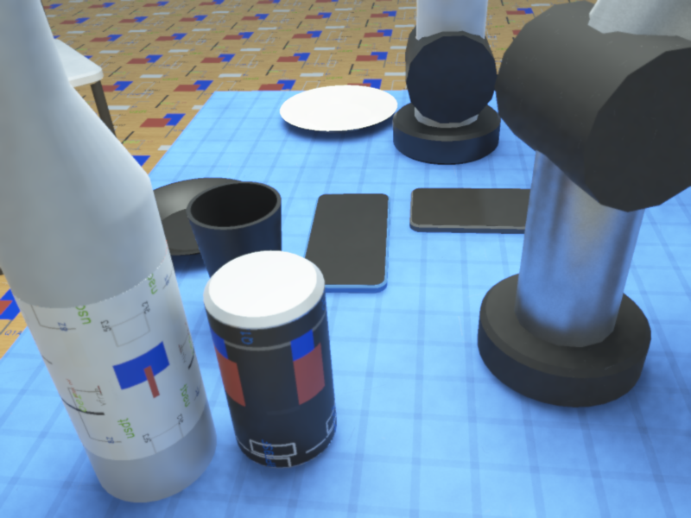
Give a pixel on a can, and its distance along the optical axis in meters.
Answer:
(274, 356), 0.326 meters

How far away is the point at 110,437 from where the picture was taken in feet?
1.101

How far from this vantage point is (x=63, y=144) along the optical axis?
25.9 centimetres

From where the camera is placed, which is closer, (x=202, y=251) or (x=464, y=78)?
(x=202, y=251)

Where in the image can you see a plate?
(339, 108)

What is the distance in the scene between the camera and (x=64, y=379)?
315 mm

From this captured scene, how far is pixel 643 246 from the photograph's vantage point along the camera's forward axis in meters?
0.554

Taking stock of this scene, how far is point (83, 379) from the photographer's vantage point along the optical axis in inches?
12.20

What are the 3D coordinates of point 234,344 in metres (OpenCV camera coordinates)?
(-0.058, 0.044, 0.324)

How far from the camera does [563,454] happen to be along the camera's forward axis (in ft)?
1.253

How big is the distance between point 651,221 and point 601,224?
0.899 feet

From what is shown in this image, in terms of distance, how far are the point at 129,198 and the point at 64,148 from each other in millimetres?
34

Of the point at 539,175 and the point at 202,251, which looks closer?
the point at 539,175

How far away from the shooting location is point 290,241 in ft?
1.938

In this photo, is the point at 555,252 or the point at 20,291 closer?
the point at 20,291

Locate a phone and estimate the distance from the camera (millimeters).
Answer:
[469, 210], 604 millimeters

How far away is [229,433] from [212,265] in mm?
120

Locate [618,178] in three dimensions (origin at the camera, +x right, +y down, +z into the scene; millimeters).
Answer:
(138, -41, 316)

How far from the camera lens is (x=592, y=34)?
0.319 meters

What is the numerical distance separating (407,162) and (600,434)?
0.397m
